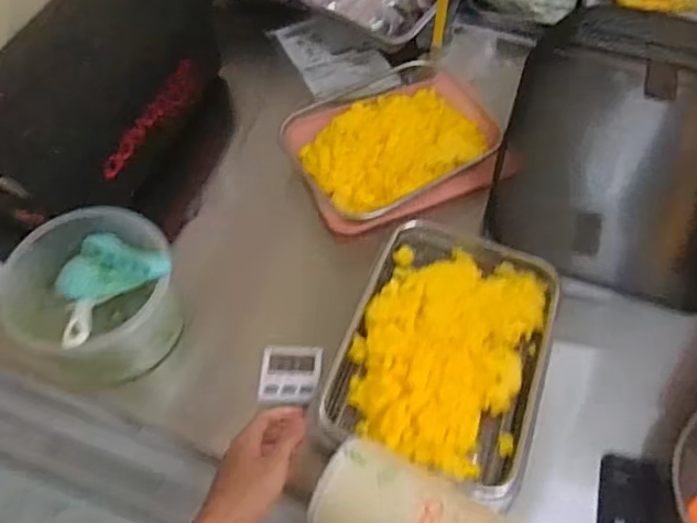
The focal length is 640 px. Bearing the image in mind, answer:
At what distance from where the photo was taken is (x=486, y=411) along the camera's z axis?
2.329 ft

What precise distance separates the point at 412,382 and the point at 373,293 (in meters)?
0.121

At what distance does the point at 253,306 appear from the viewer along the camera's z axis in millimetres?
1726

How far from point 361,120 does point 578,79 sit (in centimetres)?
56.3

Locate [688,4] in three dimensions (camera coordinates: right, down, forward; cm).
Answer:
(60.2, -45.2, 106.4)

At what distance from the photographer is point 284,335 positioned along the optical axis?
1751mm

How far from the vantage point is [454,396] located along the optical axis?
2.293 feet

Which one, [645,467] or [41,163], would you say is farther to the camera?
[41,163]

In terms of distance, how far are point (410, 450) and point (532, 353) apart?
0.199 m

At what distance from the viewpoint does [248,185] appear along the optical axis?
5.406ft

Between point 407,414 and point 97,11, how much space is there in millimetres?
627

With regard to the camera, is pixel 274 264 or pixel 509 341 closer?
pixel 509 341

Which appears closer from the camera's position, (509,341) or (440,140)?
(509,341)

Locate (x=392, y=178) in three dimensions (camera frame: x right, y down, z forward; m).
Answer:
(0.064, -0.116, 0.876)

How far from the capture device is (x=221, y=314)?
1.700 metres

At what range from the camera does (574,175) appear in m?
1.310

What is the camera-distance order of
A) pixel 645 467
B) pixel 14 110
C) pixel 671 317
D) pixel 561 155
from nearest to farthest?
pixel 645 467 → pixel 14 110 → pixel 671 317 → pixel 561 155

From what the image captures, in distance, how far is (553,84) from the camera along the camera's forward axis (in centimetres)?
125.9

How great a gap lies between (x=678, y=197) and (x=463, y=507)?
862 mm

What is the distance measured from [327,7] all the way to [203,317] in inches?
38.61

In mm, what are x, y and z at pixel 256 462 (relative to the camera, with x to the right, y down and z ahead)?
(-74, 164, 540)

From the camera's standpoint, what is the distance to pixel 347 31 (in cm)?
105.0

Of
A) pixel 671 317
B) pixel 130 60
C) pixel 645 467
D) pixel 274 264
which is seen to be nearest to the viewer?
pixel 645 467
